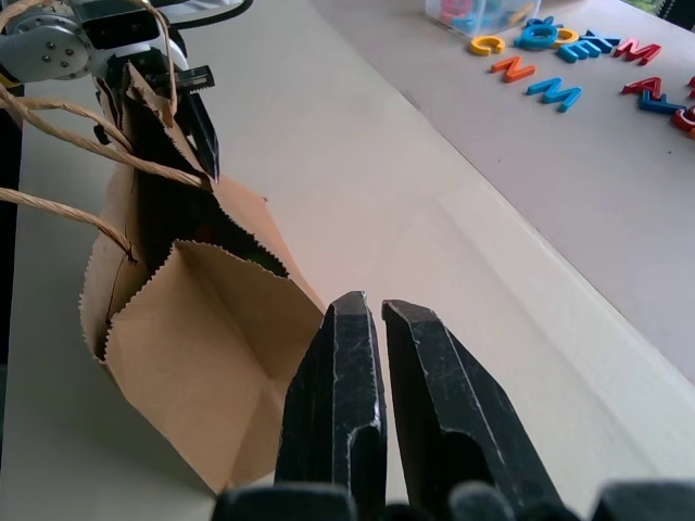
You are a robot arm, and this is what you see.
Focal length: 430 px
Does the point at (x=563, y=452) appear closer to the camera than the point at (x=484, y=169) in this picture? Yes
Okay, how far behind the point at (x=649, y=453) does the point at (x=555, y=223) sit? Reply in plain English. The range offset of the point at (x=555, y=223) beyond the point at (x=649, y=453) is 10.0 cm.
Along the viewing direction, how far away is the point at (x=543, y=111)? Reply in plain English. From the lens, the point at (x=543, y=111) is about 40.7 cm away.
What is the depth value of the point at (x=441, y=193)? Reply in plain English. The point at (x=441, y=193) sits 34.9 cm from the camera.
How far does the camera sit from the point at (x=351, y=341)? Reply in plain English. The image puts the point at (x=351, y=341) at a depth of 7.4 cm.
